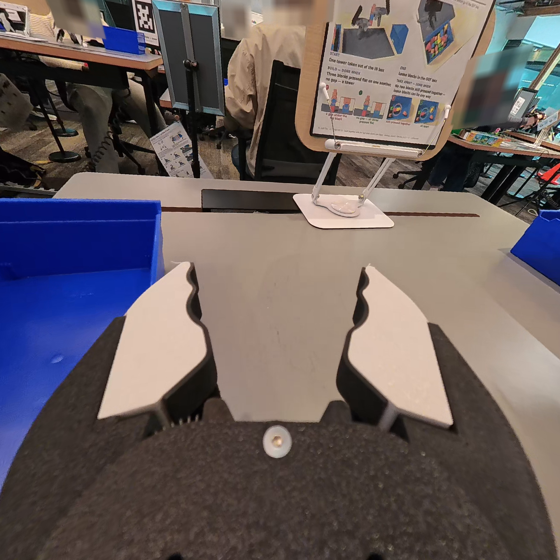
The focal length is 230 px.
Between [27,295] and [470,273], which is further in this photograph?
[470,273]

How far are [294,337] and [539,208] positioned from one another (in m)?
4.485

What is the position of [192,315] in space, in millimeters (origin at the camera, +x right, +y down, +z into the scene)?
(-33, 13, 89)

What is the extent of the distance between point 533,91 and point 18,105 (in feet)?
15.349

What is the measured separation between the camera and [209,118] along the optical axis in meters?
3.231

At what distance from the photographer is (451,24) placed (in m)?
0.381

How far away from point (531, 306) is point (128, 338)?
0.605m

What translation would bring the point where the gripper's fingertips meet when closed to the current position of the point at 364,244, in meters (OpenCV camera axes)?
(0.177, -0.065, 0.347)

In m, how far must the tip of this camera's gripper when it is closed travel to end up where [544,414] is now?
0.374

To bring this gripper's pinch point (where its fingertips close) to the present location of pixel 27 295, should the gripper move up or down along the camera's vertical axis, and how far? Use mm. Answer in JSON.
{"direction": "down", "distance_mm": 29}

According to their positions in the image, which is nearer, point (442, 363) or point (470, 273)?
point (442, 363)

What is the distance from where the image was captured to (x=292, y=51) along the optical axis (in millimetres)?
998

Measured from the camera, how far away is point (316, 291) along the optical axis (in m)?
0.368

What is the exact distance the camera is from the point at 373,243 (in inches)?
19.65

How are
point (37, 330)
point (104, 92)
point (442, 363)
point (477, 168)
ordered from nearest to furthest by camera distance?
point (442, 363)
point (37, 330)
point (104, 92)
point (477, 168)

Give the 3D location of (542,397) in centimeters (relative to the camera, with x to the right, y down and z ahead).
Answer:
(32.3, 14.5, 28.9)

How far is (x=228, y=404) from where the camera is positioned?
0.233 meters

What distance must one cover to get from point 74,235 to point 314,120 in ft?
1.312

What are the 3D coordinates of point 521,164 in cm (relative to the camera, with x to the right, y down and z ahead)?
(223.6, -106.9, 217.1)

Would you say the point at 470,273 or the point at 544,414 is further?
the point at 470,273

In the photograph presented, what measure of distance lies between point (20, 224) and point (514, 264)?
2.801 ft

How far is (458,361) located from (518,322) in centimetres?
45.9

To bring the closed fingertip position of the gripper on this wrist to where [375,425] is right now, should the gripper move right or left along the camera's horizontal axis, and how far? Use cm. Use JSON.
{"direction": "right", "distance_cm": 2.8}

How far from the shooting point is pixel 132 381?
0.064m

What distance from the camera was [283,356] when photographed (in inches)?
11.00

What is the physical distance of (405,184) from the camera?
308.9cm

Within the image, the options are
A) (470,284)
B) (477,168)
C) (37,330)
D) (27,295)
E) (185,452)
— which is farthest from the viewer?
(477,168)
